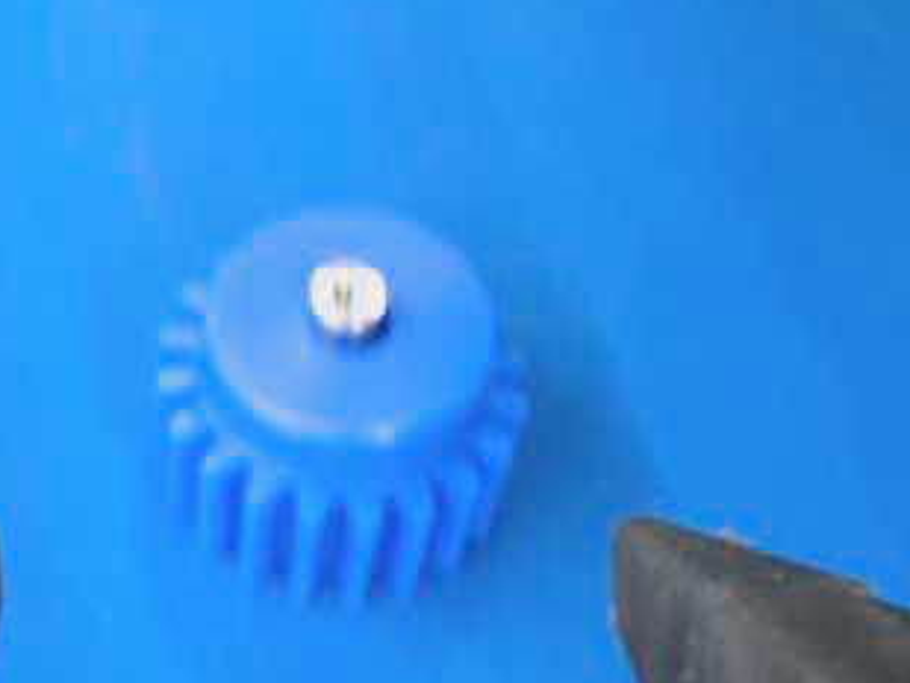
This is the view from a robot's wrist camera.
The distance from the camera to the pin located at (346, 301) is 313 millimetres.
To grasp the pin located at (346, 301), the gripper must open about 14 millimetres.
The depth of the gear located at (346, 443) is 305 millimetres.
